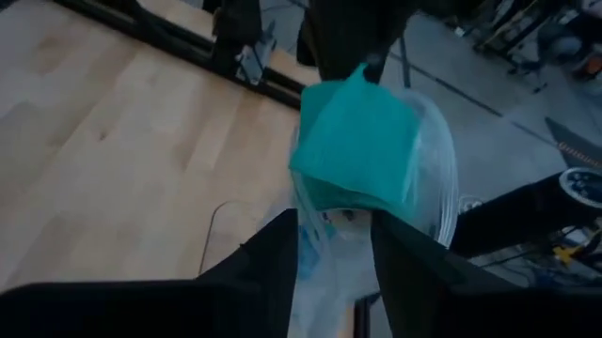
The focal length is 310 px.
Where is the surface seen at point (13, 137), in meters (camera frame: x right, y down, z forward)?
(-0.410, -0.047, 0.428)

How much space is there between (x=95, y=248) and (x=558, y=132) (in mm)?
4697

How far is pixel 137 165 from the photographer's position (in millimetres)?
483

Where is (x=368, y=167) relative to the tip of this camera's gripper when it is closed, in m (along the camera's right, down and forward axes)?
(0.013, -0.020, 0.001)

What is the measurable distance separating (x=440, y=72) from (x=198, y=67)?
117.59 inches

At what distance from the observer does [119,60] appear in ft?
1.863

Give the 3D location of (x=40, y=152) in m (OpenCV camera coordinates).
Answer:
(-0.376, -0.026, 0.433)

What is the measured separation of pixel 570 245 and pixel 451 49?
2.353 meters

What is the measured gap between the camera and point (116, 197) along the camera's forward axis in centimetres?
44.7

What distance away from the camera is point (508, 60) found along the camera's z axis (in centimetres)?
391.2

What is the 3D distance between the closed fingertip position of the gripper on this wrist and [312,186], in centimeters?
1.5

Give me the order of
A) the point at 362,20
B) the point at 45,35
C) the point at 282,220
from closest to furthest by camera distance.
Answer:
the point at 282,220, the point at 362,20, the point at 45,35

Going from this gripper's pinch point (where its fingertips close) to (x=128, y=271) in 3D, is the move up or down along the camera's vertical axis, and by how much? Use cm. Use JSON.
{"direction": "down", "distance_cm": 11.7}

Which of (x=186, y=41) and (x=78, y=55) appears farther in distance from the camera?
(x=186, y=41)

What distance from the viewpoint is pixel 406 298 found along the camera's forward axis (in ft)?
0.245

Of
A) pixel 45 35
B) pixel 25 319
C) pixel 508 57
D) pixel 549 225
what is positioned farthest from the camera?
pixel 508 57

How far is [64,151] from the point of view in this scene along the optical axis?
447 mm

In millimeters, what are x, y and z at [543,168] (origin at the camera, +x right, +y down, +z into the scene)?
(2403, -23, 3016)

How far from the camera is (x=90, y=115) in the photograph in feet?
1.613

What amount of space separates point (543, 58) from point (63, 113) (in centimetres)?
481.3

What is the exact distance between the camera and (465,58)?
3534mm

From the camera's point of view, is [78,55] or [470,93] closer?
[78,55]

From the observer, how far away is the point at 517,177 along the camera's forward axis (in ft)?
8.848

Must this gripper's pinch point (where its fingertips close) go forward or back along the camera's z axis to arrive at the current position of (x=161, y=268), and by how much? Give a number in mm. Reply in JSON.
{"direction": "forward", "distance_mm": 316}

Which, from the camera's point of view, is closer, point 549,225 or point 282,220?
point 282,220

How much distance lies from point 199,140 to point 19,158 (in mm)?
250

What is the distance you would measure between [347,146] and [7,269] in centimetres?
45.5
